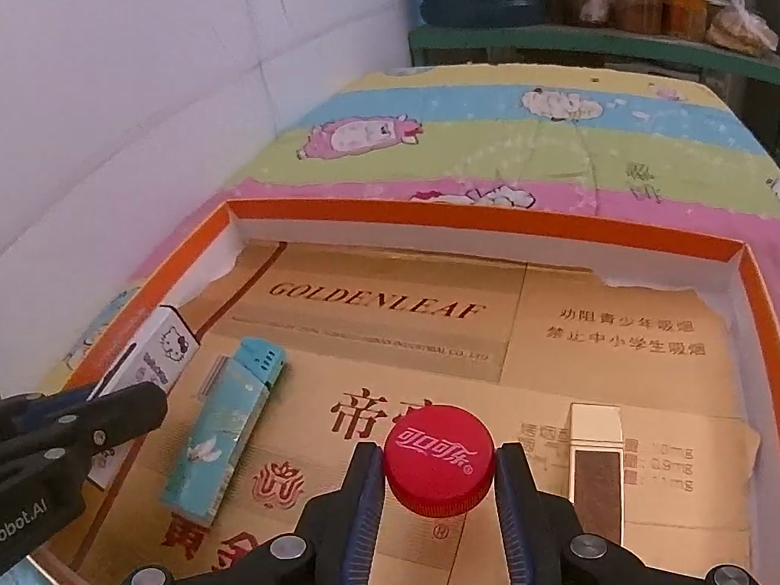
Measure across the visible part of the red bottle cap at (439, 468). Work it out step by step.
Physical size ≈ 3.1 cm
Opposite edges: (439, 405), (439, 518)
Size in the image = 518 − 405 = 113 px
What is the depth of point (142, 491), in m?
0.164
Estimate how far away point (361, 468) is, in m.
0.107
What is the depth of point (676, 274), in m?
0.217
